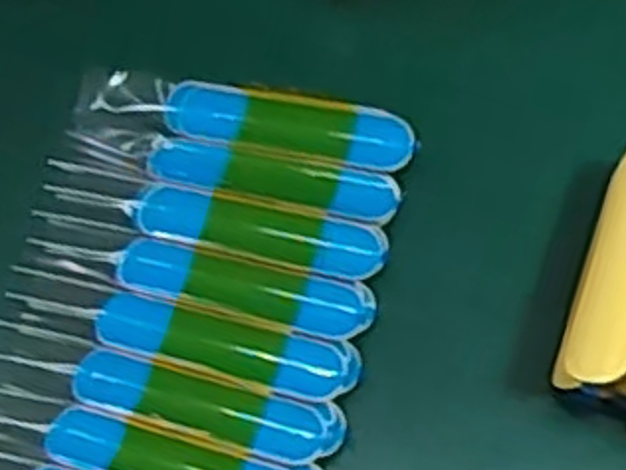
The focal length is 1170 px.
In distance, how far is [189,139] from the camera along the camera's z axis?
0.309 meters

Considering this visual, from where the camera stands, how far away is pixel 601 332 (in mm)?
254

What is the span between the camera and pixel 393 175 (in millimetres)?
299

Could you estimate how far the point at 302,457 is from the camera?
0.267 metres

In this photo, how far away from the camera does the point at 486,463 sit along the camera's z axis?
27.1 cm

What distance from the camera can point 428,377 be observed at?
0.279 m

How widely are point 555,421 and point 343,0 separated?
0.127 metres

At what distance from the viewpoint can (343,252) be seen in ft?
0.936

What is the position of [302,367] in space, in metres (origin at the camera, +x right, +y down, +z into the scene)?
(-0.003, 0.032, 0.275)

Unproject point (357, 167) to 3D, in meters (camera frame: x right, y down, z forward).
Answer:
(0.011, -0.017, 0.294)

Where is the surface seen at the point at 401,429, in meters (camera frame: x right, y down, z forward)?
(0.021, 0.046, 0.274)

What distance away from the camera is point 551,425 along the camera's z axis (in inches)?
10.75

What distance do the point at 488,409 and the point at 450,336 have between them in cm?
2.0

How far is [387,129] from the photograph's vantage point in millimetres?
299
